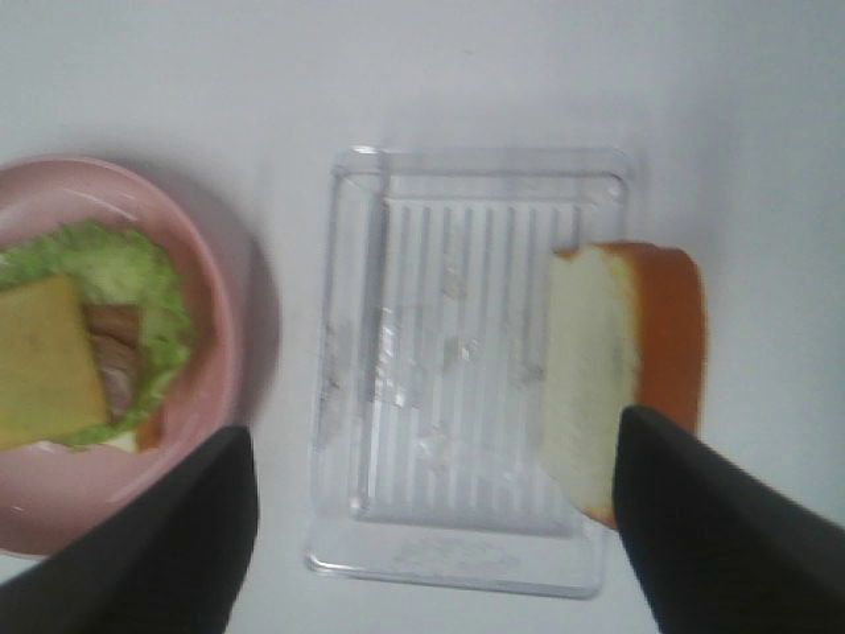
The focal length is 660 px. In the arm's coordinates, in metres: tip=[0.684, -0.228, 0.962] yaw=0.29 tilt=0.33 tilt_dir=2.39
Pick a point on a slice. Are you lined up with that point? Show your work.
Slice: pixel (50, 386)
Spot straight below the gripper: (485, 320)
Gap right in the image ≈ -0.211 m
Gap up in the image ≈ -0.031 m
Image right, in the arm's axes = (cos(yaw), sin(yaw)) = (cos(0.29), sin(0.29)) = (0.958, 0.286)
Image up, in the arm's axes = (-sin(yaw), cos(yaw)) = (-0.286, 0.958)
Move = gap right * image right + gap up * image up = -0.211 * (0.958, 0.286) + (-0.031) * (-0.286, 0.958) = (-0.193, -0.090) m
Target = tip + move = (0.684, -0.228) + (-0.193, -0.090) = (0.491, -0.318) m
Length of the move = sqrt((-0.193)^2 + (-0.090)^2) = 0.213 m
Lined up (within 0.02 m)? 0.213 >= 0.02, so no
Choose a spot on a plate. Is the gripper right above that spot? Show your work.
Plate: pixel (60, 492)
Spot straight below the gripper: (485, 320)
Gap right in the image ≈ -0.229 m
Gap up in the image ≈ -0.096 m
Image right, in the arm's axes = (cos(yaw), sin(yaw)) = (cos(0.29), sin(0.29)) = (0.958, 0.286)
Image up, in the arm's axes = (-sin(yaw), cos(yaw)) = (-0.286, 0.958)
Move = gap right * image right + gap up * image up = -0.229 * (0.958, 0.286) + (-0.096) * (-0.286, 0.958) = (-0.192, -0.157) m
Target = tip + move = (0.684, -0.228) + (-0.192, -0.157) = (0.492, -0.385) m
Length of the move = sqrt((-0.192)^2 + (-0.157)^2) = 0.248 m
Lined up (within 0.02 m)? 0.248 >= 0.02, so no
